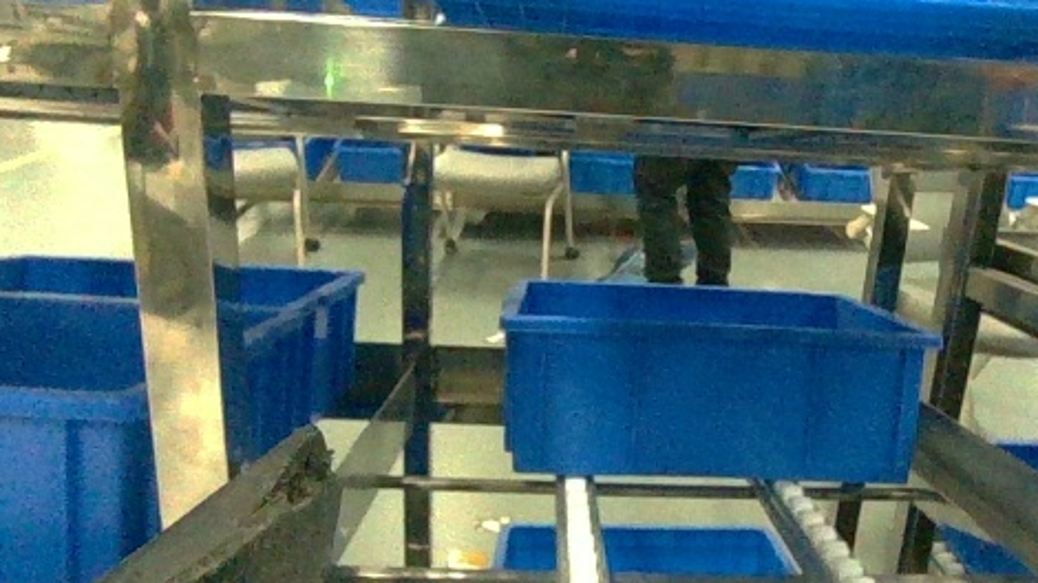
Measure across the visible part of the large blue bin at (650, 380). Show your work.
Physical span ~ 43.8 cm
Edge pixels: (506, 375), (917, 390)
Apparent span = sqrt((917 - 506)**2 + (390 - 375)**2) = 411 px
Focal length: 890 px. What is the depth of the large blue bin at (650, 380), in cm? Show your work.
Distance from the camera = focal length * physical span / apparent span = 890 * 43.8 / 411 = 94.8 cm
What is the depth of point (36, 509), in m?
0.547
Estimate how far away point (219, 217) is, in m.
0.439
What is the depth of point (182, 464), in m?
0.461
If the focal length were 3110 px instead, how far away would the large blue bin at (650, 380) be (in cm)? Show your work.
Distance from the camera = focal length * physical span / apparent span = 3110 * 43.8 / 411 = 331.4 cm
